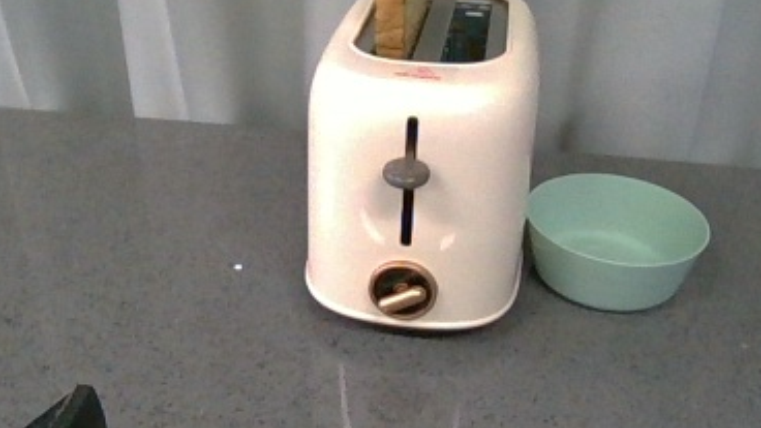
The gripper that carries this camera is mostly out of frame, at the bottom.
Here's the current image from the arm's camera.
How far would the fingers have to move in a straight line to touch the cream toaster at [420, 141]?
33.6 centimeters.

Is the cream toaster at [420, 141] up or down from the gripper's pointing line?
Down.

